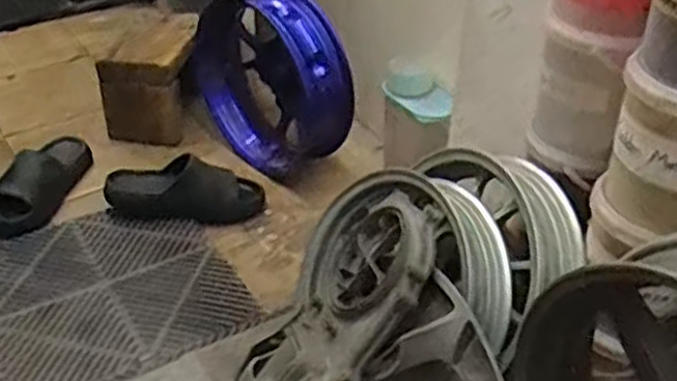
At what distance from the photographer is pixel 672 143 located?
858 mm

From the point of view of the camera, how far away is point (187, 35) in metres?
1.688

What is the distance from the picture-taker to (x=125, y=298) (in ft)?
4.285

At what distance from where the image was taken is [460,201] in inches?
42.70

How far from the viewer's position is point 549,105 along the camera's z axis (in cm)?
104.8

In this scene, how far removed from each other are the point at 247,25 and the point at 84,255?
53.8cm

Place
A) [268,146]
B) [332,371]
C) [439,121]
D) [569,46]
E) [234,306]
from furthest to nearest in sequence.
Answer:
[268,146], [439,121], [234,306], [569,46], [332,371]

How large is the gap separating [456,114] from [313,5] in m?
0.349

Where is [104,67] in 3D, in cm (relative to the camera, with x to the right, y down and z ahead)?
(-46.9, -24.6, 160.9)

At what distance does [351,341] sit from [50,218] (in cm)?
81.7

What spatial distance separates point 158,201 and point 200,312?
11.24 inches

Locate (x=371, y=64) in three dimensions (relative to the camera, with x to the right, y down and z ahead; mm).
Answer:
(65, -249, 1612)

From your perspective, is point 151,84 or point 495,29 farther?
point 151,84

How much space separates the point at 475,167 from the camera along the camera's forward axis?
1133 millimetres

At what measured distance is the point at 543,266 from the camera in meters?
0.991

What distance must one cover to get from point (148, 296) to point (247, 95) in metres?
0.504

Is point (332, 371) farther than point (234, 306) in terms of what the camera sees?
No

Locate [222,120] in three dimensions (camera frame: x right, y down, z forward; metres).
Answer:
(-0.233, -0.141, 1.626)

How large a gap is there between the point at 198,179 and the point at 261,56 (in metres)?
0.291

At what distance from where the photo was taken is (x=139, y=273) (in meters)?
1.353

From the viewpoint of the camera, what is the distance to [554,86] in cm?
103.0

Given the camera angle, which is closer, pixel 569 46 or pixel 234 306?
pixel 569 46

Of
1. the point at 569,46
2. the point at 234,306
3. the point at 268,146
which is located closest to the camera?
the point at 569,46
